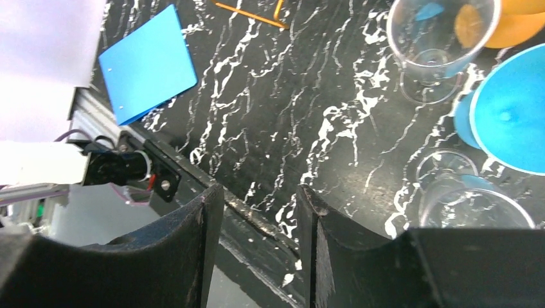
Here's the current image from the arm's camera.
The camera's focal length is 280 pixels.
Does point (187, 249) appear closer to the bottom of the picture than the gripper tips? Yes.
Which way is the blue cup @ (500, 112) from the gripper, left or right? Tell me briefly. Pretty sure it's right.
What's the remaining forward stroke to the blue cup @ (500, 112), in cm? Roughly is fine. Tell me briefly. Roughly 12 cm.
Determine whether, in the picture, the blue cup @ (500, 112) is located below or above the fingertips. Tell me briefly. In the picture, the blue cup @ (500, 112) is above the fingertips.
